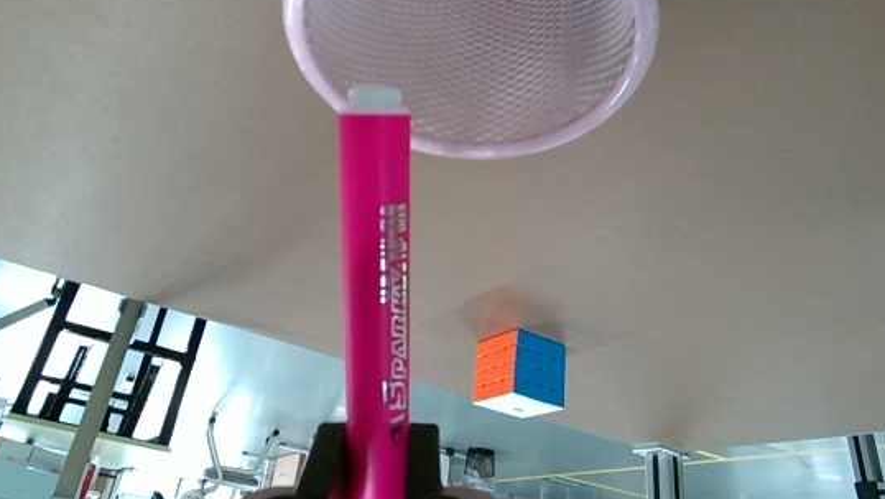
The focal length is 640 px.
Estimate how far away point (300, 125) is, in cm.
34.3
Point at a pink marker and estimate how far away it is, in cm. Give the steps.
Location: (377, 310)
Edges: (344, 347), (408, 347)
Size in the image = 408 − 344 = 64 px
True size ≈ 1.3 cm
Depth = focal length × true size ÷ size in the image = 640 × 1.3 ÷ 64 = 13.0 cm
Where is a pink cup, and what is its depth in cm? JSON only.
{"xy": [472, 15], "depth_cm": 21.0}
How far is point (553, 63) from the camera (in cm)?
18.8
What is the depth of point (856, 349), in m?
0.514
